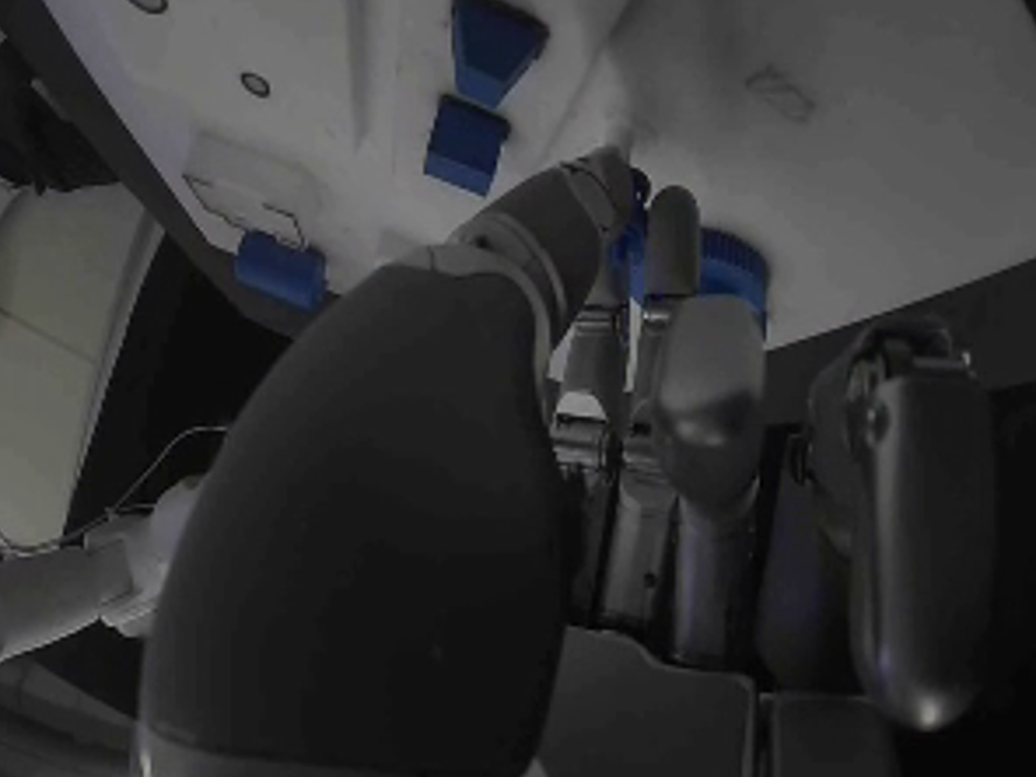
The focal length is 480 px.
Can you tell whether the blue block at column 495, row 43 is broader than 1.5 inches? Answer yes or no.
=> no
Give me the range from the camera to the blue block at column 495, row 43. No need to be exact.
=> 10 centimetres
